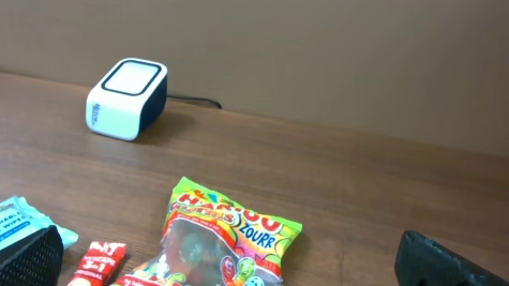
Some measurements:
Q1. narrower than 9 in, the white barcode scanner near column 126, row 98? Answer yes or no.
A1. yes

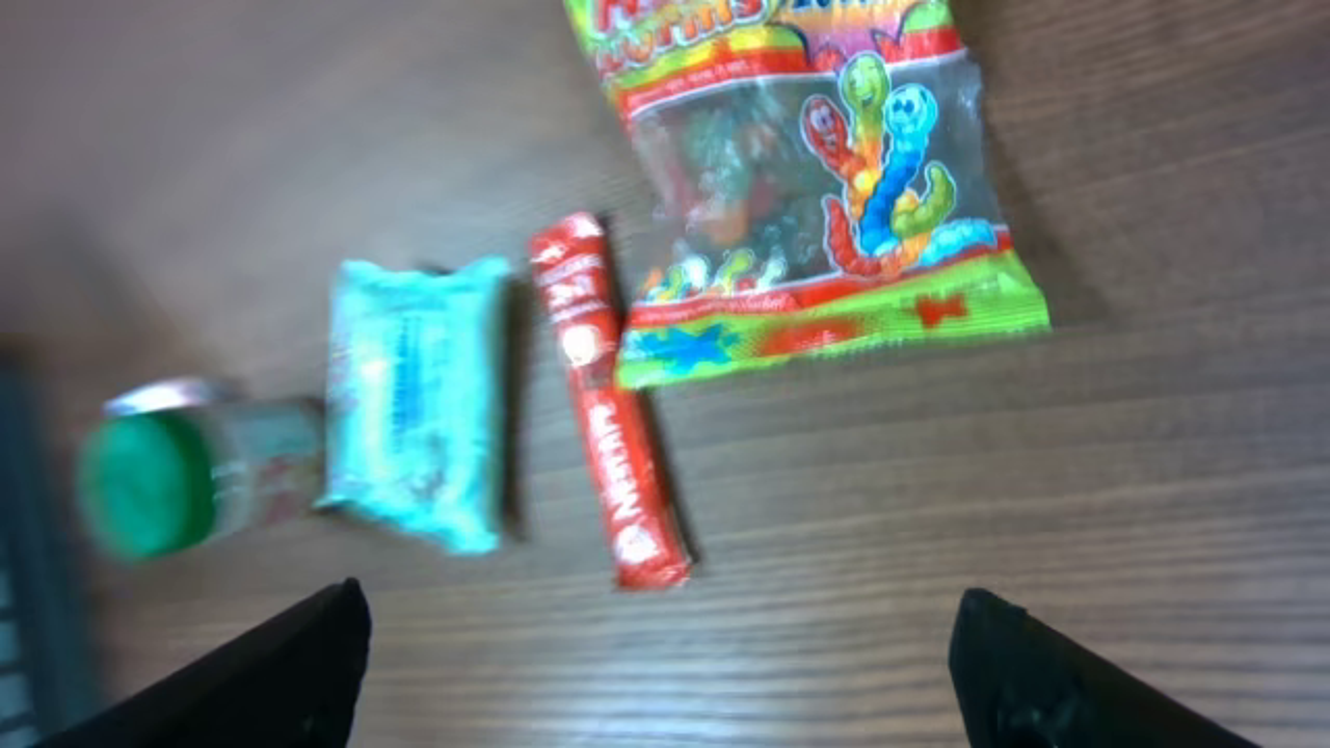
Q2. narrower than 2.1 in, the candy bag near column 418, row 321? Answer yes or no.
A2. no

